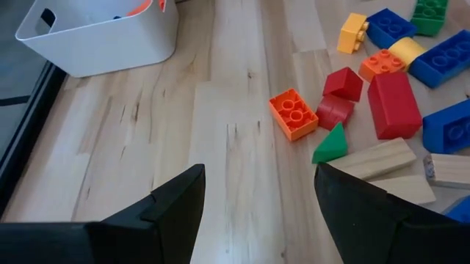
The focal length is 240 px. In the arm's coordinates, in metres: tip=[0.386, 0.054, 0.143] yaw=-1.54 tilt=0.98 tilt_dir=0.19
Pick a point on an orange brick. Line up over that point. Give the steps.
Orange brick: at (294, 114)
Spot straight below the gripper: (282, 235)
Error right in the image: about 0.027 m
Error up in the image: about 0.112 m
Image right, in the arm's axes = (cos(yaw), sin(yaw)) = (cos(-1.54), sin(-1.54)) = (0.031, -1.000)
Image up, in the arm's axes = (-sin(yaw), cos(yaw)) = (1.000, 0.031)
Move = error right * image right + error up * image up = 0.027 * (0.031, -1.000) + 0.112 * (1.000, 0.031) = (0.113, -0.024) m
Goal = tip + move = (0.386, 0.054) + (0.113, -0.024) = (0.499, 0.030) m
Length of the move = sqrt(0.113^2 + (-0.024)^2) = 0.116 m
Already lined up (within 0.02 m)? 0.116 >= 0.02, so no
